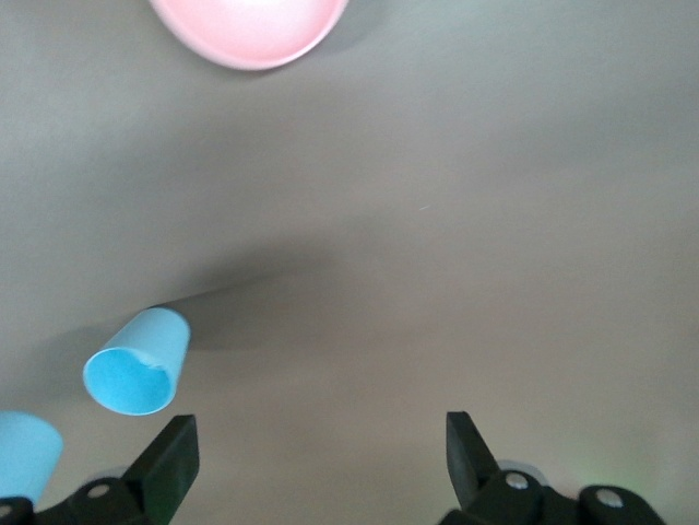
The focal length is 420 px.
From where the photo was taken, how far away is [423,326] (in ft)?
1.507

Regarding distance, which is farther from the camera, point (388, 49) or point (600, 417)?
point (600, 417)

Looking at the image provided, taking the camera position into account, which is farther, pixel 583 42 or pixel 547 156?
pixel 547 156

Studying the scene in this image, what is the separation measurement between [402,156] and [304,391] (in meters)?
0.290

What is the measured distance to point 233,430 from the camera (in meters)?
0.521

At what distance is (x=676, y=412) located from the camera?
53.2 centimetres

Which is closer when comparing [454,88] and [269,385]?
[454,88]

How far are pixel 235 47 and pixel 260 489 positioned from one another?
53.6 cm

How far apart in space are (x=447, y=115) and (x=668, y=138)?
0.203m

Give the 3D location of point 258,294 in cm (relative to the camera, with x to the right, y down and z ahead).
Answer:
(-9.7, 3.1, 43.6)

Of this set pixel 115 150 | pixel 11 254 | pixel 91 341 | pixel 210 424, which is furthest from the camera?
pixel 210 424

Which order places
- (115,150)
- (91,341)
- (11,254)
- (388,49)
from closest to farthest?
1. (388,49)
2. (115,150)
3. (11,254)
4. (91,341)

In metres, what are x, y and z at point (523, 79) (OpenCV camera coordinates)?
(0.143, -0.154, 0.350)

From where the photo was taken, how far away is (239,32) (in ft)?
1.020

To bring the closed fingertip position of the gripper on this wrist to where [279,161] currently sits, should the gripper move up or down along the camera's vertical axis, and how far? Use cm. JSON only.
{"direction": "up", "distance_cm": 15.1}

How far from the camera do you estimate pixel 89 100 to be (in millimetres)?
346

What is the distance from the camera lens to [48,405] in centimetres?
49.2

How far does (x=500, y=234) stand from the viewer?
0.413 metres

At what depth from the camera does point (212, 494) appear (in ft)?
1.883

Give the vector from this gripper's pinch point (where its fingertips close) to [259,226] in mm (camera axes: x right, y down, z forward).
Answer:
(-77, -95, 238)

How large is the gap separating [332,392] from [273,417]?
0.082 meters

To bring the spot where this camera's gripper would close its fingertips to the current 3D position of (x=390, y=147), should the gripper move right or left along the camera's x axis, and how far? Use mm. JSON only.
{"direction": "right", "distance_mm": 44}

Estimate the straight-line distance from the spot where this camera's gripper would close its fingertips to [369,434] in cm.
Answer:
40.0

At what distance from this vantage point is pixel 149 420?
50.8 centimetres

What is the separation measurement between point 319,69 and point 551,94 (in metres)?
0.196

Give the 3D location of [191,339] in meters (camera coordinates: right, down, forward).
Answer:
(-0.174, 0.082, 0.458)

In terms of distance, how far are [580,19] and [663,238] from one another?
0.232 metres
